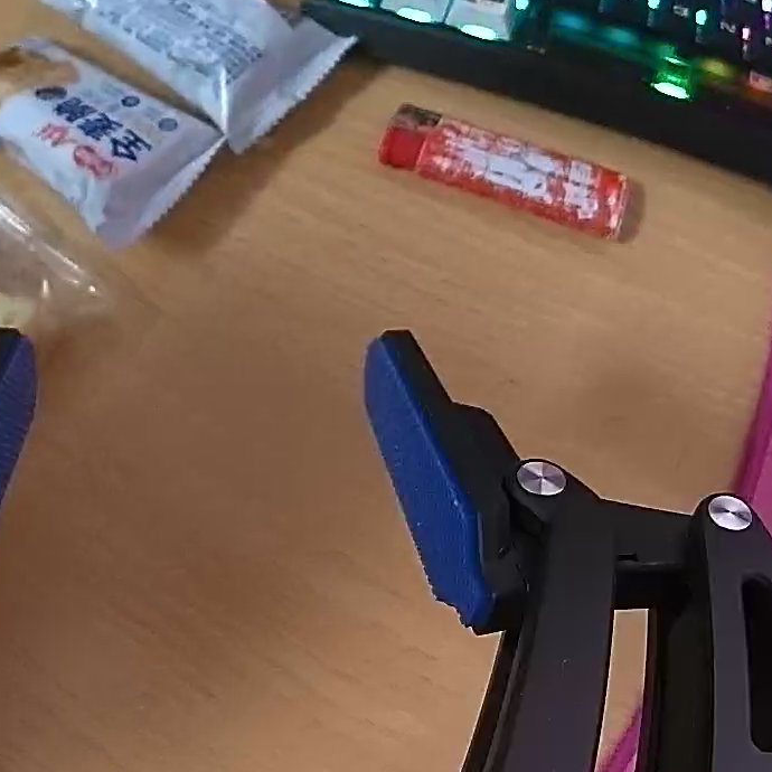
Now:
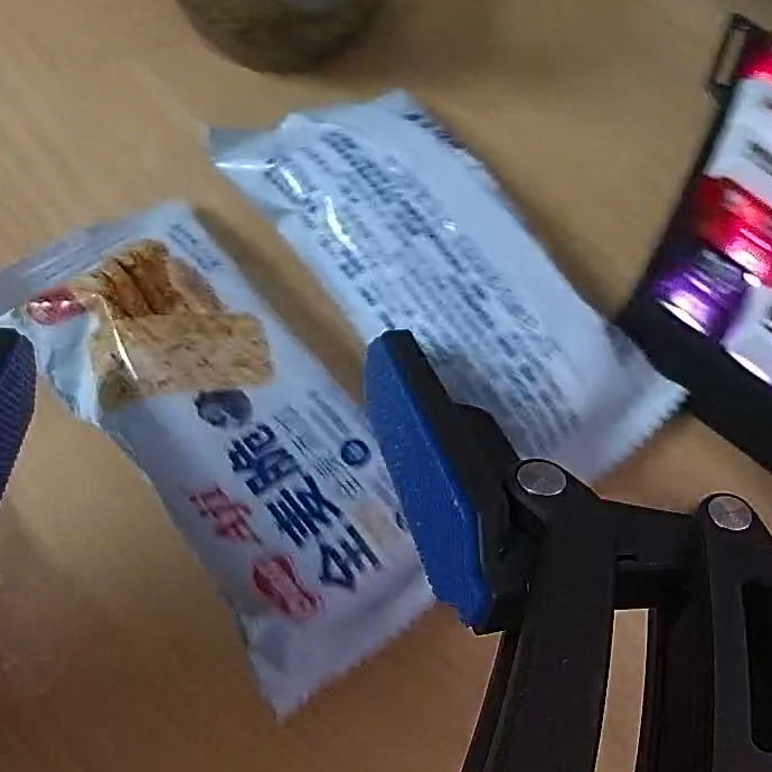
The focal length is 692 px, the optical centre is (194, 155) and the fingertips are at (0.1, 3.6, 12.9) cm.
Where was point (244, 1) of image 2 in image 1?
out of view
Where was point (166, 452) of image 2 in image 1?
[21, 120]
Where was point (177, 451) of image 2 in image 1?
[24, 117]
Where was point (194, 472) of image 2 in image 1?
[35, 122]
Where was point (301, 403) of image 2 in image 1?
[97, 87]
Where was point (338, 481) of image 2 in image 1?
[120, 113]
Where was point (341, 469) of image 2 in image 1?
[122, 108]
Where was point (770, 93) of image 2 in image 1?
out of view
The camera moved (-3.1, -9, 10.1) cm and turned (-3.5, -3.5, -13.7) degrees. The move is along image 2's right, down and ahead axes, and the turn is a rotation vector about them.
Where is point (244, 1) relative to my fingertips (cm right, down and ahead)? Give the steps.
Same point in image 1: out of view, so can't triangulate
Depth ≈ 17.5 cm
Right of the camera = (x − centre x) × depth / focal length = (244 − 194) × 17.5 / 692 = 1.3 cm
Down from the camera = (y − centre y) × depth / focal length = (1 − 155) × 17.5 / 692 = -3.9 cm
From the fingertips = (right, down, depth) − fingertips = (1.3, -3.9, 17.5) − (0.1, 3.6, 12.9) = (1.2, -7.5, 4.6) cm
Would closing now pinch that exact spot? no
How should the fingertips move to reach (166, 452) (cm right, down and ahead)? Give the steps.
Same point in image 1: (21, 120)
Lens distortion: large, but it has little effect on this depth
With the camera's turn undone = (21, 120) rotated by (3.5, 3.5, 13.7) degrees = (82, 44)
Shift in y = 44 − 452 = -408 px
Pixels from centre = 44 − 155 = -111 px
Depth = (focal length × move down − pixels from centre × move ahead) / shift = (692 × (-9) − (-111) × 10.1) / (-408) = (-6228 − (-1121.1)) / (-408) = -5106.9 / (-408) = 12.5 cm
Right of the camera ≈ -0.6 cm
Down from the camera ≈ 5.7 cm
From the fingertips = (right, down, depth) − fingertips = (-0.6, 5.7, 12.5) − (0.1, 3.6, 12.9) = (-0.7, 2.1, -0.4) cm
Would closing now pinch that exact spot? no
